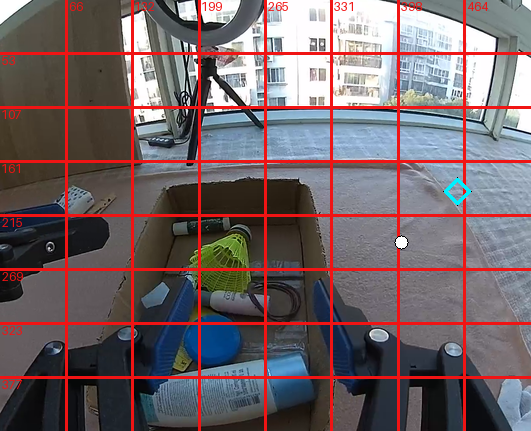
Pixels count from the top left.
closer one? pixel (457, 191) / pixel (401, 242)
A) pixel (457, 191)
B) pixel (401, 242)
B

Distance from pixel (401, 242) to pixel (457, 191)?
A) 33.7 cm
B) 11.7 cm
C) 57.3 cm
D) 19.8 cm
D

